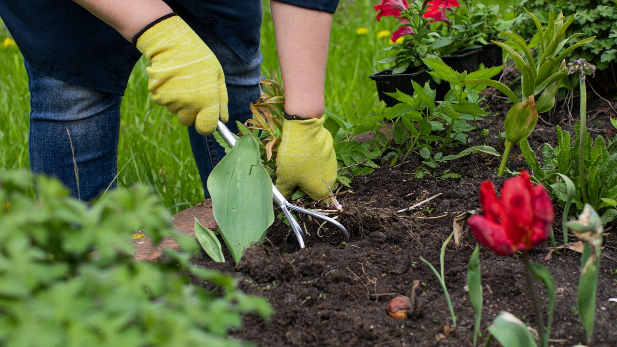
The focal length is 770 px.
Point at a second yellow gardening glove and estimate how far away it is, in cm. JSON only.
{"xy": [183, 73], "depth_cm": 108.0}
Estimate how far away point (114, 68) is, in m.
1.185
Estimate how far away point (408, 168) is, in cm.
118.7
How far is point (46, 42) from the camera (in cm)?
112.2
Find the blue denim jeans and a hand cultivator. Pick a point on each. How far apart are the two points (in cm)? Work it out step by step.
Blue denim jeans: at (99, 123), depth ≈ 121.1 cm
Hand cultivator: at (283, 201), depth ≈ 101.6 cm
Offset in the image plane ≈ 31.5 cm
Depth offset = 121.1 − 101.6 = 19.5 cm
Straight-line distance = √(offset in the image plane² + depth offset²) = √(31.5² + 19.5²) = 37.0 cm
